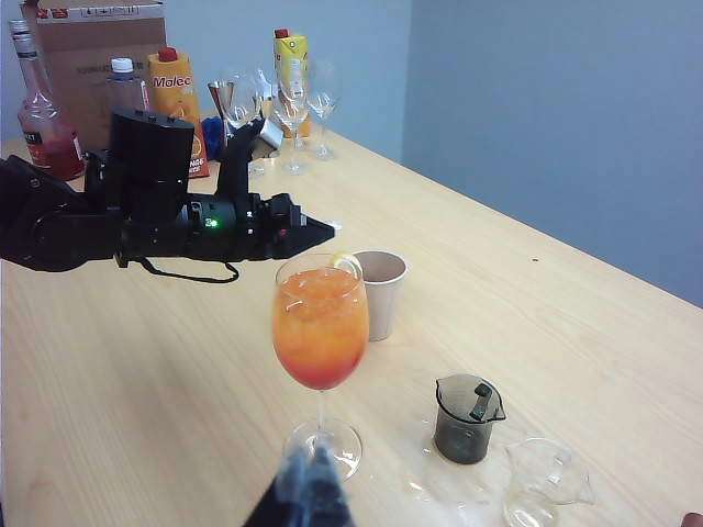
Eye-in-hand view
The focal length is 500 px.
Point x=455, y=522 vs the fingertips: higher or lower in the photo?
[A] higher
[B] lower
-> B
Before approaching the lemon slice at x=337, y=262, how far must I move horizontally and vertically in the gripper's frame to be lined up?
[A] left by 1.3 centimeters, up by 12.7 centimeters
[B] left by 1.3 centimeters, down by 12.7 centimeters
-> B
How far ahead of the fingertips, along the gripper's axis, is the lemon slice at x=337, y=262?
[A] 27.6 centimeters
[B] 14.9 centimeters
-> A
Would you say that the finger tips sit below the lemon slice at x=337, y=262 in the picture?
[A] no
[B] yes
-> B
